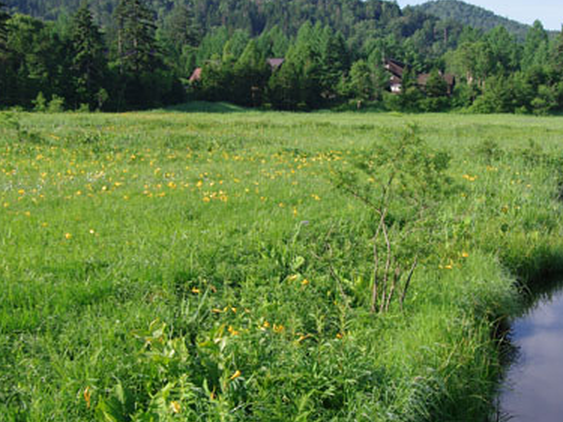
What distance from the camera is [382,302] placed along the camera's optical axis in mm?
7552

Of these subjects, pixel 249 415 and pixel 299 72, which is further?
pixel 299 72

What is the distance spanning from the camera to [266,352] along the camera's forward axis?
567 centimetres

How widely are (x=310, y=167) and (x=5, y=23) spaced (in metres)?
49.3

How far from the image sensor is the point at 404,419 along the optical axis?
17.7ft

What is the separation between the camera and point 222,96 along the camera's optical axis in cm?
7118

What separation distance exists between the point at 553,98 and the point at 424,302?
68.0 meters

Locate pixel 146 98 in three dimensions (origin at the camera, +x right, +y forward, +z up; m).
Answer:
(-13.25, 65.45, 11.11)

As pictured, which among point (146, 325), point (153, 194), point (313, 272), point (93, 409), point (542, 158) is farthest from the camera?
point (542, 158)

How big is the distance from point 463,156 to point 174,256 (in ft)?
50.3

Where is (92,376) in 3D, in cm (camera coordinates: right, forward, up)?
(-147, 515, -129)

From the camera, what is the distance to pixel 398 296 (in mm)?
7964

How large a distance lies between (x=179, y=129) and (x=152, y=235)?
64.6 feet

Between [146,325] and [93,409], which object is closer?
[93,409]

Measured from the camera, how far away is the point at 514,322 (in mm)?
9731

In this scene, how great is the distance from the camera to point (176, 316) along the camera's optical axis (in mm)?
6562

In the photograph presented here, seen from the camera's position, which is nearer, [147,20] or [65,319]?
[65,319]

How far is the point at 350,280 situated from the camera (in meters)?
8.34

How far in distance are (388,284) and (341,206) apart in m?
4.05

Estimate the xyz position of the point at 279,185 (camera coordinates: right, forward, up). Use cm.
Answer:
(-1, 1385, 54)

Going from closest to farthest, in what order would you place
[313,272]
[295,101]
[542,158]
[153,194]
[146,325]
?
[146,325]
[313,272]
[153,194]
[542,158]
[295,101]

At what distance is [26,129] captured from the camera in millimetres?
23294

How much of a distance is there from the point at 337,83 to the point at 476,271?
71.0 m
